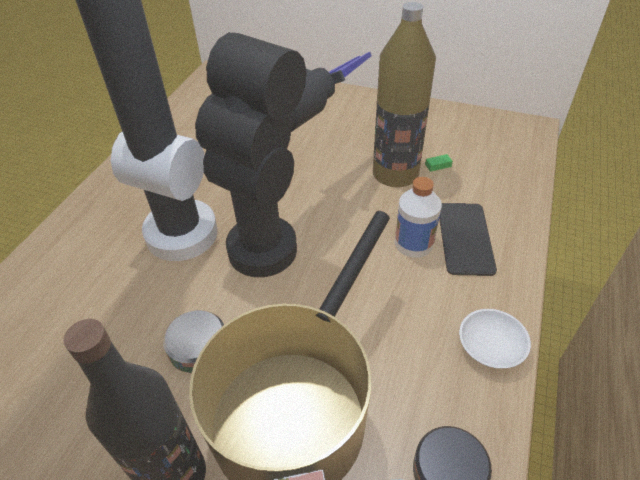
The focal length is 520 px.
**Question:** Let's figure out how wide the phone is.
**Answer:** 7.7 centimeters

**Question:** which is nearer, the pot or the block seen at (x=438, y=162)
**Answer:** the pot

